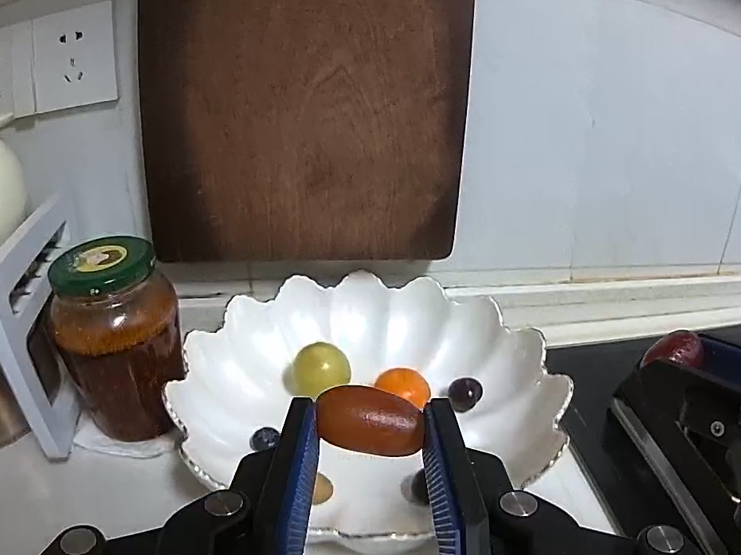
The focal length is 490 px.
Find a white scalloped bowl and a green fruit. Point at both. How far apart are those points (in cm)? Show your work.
White scalloped bowl: pixel (231, 391), depth ~ 37.2 cm
Green fruit: pixel (319, 365), depth ~ 37.7 cm
Offset in the image plane ~ 7.4 cm
Depth offset = 37.7 - 37.2 = 0.5 cm
Total distance = sqrt(offset in the image plane**2 + depth offset**2) = sqrt(7.4**2 + 0.5**2) = 7.4 cm
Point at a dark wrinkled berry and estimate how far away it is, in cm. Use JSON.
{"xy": [465, 391], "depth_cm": 37.9}
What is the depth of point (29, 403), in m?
0.273
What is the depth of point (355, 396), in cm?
12.0
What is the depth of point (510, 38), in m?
0.381
